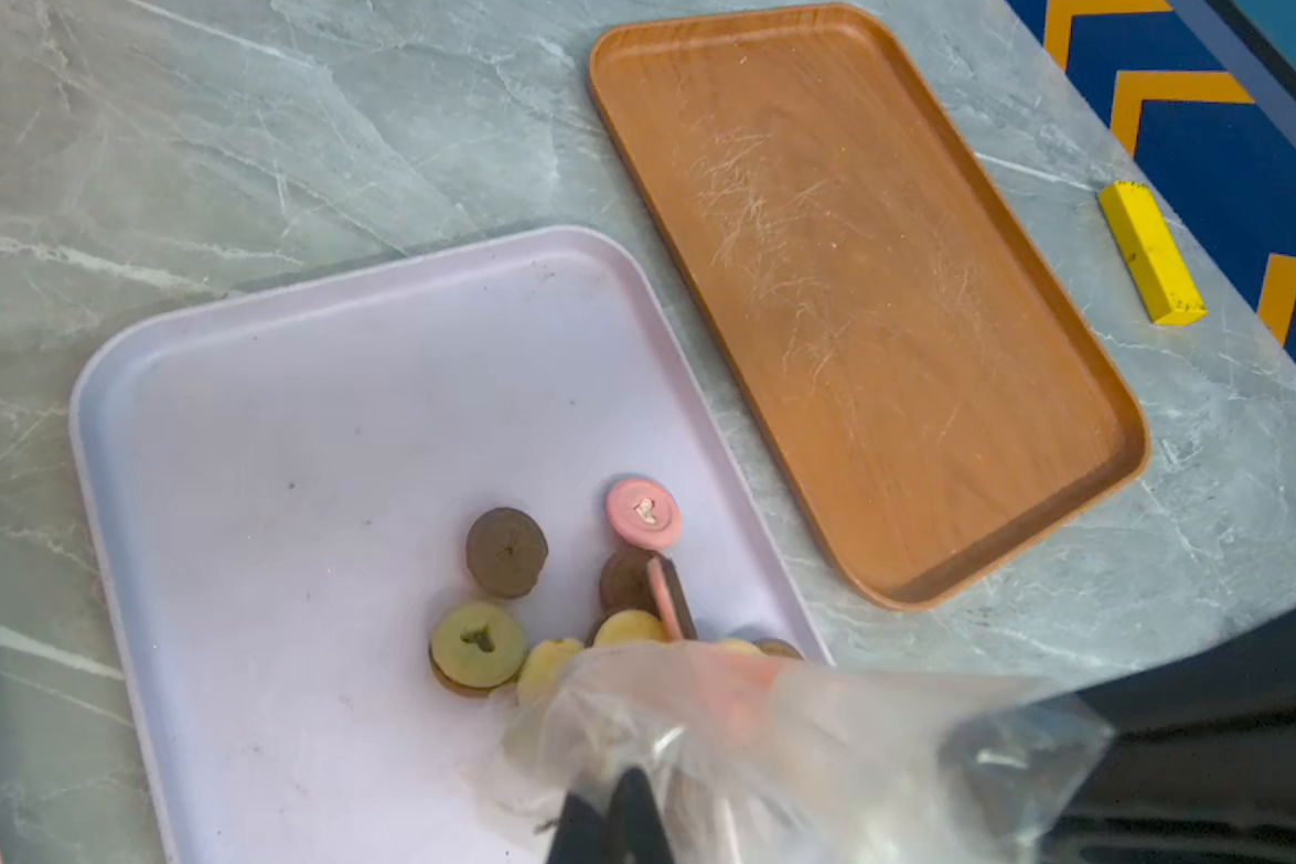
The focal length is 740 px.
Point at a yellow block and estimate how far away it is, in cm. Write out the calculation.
Position in the image: (1169, 292)
Edges: (1117, 183), (1183, 324)
Apparent size = √((1183 − 1117)² + (324 − 183)²) = 156 px
Real size ≈ 9.3 cm
Depth = focal length × real size / apparent size = 740 × 9.3 / 156 = 44.1 cm
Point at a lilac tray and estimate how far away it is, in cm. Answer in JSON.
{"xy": [301, 430], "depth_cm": 27.0}
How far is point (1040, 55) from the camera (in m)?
0.534
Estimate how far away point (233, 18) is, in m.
0.338
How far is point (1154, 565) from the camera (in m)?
0.372
